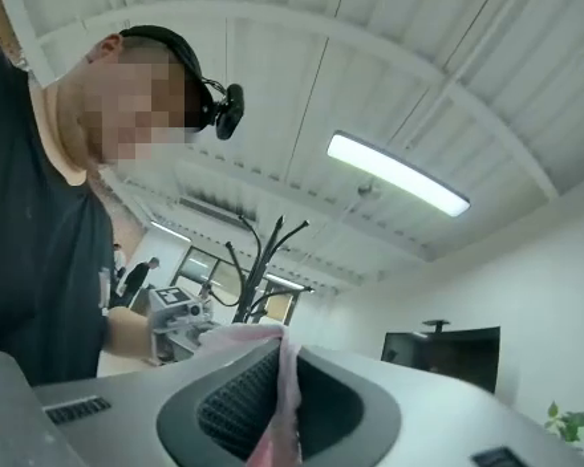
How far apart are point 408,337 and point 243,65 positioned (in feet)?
8.948

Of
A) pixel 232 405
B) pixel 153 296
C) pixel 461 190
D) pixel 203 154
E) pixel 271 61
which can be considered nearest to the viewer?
pixel 232 405

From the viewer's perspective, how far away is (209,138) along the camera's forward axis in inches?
81.98

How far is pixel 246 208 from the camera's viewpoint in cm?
308.9

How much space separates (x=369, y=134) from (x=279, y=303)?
3681mm

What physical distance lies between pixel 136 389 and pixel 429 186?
158.3 centimetres

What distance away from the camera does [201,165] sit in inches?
89.40

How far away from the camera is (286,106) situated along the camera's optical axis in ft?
4.996

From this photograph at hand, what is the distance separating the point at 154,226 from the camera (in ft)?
14.027

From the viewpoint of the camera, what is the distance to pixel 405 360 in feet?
4.790

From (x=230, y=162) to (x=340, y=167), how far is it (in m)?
1.322

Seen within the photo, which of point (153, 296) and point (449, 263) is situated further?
point (449, 263)

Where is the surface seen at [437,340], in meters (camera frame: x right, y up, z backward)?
(1.174, -0.843, -1.283)

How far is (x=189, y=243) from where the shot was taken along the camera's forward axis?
169.20 inches

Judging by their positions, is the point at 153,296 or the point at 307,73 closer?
the point at 153,296

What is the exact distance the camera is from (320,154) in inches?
71.78

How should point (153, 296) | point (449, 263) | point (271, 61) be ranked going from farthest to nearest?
point (449, 263), point (271, 61), point (153, 296)

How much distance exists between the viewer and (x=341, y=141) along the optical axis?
3.949 feet

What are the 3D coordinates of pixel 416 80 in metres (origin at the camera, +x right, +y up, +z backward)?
(0.809, 1.003, -1.010)

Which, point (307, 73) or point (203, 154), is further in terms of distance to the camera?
point (203, 154)

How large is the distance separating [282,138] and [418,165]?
125.4 centimetres

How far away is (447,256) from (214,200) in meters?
3.472

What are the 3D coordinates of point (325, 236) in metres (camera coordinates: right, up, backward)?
(0.506, -0.048, -2.965)
